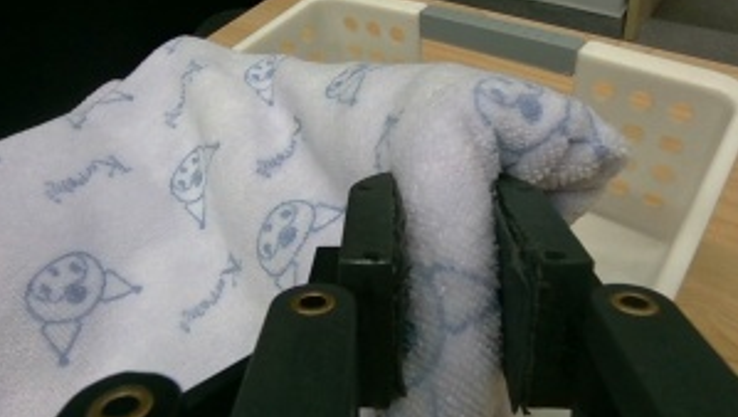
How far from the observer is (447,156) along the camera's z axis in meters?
0.093

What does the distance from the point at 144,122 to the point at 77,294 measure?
0.067 m

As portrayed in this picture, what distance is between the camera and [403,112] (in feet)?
0.357

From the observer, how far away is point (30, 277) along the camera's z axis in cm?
14.4

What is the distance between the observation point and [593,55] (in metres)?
0.204

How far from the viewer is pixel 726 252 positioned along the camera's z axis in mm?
226

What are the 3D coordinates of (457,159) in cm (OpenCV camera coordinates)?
(1.6, -0.9, 9.2)

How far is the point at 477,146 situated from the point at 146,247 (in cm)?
11.1

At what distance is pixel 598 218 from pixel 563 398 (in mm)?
190

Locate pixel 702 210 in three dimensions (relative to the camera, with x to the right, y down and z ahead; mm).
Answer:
(94, 1, 146)

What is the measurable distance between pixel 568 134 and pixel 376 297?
48 mm

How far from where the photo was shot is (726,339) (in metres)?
0.202

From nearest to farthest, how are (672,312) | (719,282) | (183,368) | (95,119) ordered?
(672,312)
(183,368)
(95,119)
(719,282)

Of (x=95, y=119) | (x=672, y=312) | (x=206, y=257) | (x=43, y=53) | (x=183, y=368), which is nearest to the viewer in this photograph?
(x=672, y=312)

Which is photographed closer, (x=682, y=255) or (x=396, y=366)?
(x=396, y=366)

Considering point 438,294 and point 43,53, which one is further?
point 43,53

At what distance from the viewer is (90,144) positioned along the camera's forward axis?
177mm

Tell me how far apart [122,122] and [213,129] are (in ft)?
0.132

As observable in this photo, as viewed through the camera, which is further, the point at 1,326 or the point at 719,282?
the point at 719,282

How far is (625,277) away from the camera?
0.740ft

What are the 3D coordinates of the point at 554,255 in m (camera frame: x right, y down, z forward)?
(0.026, 0.006, 0.073)

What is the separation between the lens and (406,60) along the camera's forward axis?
0.269 m

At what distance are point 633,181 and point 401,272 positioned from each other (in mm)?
179
